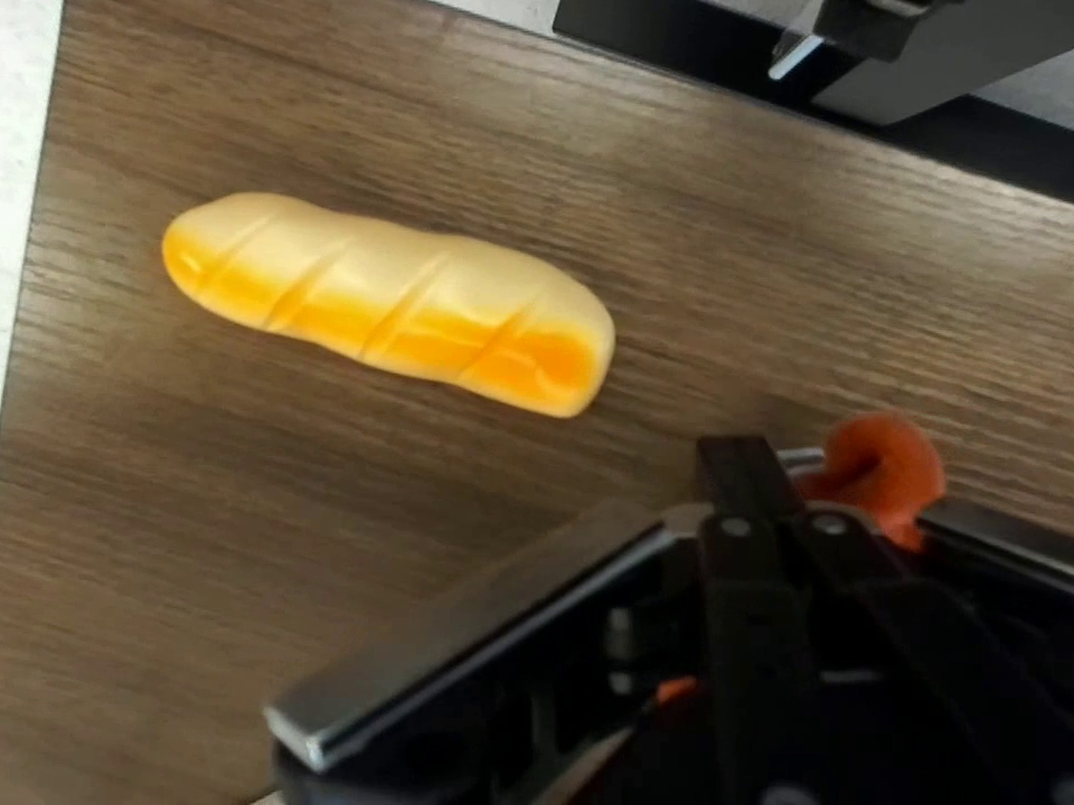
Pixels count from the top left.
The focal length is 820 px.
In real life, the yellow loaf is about 101 millimetres long.
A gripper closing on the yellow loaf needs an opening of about 32 millimetres.
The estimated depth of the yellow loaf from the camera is 176 millimetres.
